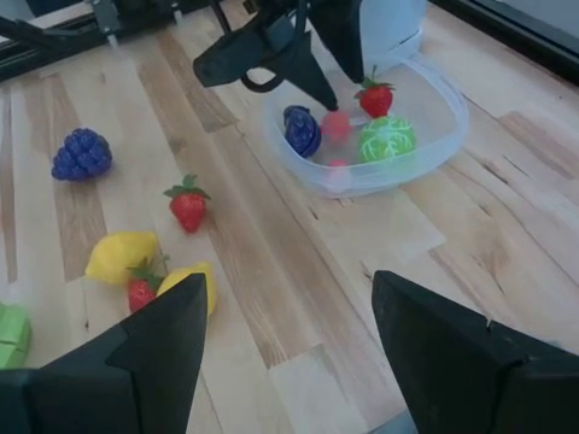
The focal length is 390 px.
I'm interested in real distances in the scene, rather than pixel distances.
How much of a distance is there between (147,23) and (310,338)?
53.0 cm

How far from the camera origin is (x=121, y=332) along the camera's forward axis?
68 mm

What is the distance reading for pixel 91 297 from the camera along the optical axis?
0.32 m

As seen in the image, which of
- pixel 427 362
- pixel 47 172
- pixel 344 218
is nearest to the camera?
pixel 427 362

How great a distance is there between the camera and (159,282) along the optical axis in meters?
0.30

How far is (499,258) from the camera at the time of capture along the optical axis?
31.9 cm

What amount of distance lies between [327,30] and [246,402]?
0.29 metres

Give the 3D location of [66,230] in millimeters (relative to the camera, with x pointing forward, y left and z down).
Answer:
(369, 220, 14)

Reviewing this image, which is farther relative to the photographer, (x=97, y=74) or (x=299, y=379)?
(x=97, y=74)

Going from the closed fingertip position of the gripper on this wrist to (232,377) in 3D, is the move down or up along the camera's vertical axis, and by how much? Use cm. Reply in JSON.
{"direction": "down", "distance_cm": 9.6}

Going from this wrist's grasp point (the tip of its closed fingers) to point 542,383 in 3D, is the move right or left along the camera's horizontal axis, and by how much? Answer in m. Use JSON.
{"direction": "right", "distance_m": 0.033}

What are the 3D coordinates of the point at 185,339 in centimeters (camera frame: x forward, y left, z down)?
(8.0, 2.2, 2.6)

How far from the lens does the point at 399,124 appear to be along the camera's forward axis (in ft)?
1.14

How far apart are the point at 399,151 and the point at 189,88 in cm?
28.6

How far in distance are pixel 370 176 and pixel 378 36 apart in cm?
20.1

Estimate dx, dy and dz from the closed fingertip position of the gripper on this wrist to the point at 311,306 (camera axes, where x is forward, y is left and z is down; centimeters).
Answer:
(19.6, -1.6, 5.0)

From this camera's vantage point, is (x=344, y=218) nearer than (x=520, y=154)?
Yes

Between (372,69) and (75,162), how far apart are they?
1.067 feet

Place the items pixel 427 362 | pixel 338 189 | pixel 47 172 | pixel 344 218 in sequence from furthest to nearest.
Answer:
pixel 47 172
pixel 344 218
pixel 338 189
pixel 427 362

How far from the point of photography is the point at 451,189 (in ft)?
1.19

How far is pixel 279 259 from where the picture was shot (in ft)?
1.09

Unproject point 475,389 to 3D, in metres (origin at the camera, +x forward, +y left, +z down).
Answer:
(0.067, -0.031, 0.029)

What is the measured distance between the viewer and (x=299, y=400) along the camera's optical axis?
266 mm

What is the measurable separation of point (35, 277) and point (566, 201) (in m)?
0.47

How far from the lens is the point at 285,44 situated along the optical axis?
273mm

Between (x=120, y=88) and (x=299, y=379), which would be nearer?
(x=299, y=379)

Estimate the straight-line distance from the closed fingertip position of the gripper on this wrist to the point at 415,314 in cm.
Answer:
3.6
